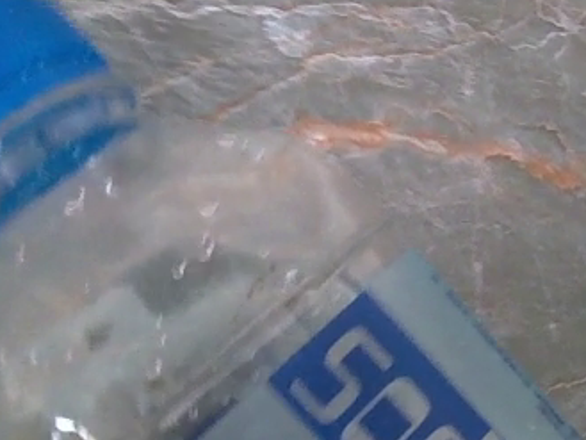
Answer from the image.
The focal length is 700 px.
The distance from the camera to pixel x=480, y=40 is 0.154 meters.
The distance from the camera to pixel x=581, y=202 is 0.147 meters.
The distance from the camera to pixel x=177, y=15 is 0.148 meters.
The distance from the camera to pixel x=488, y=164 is 0.147 meters.
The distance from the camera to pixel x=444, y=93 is 0.149 meters.
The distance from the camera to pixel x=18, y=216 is 0.091 meters.
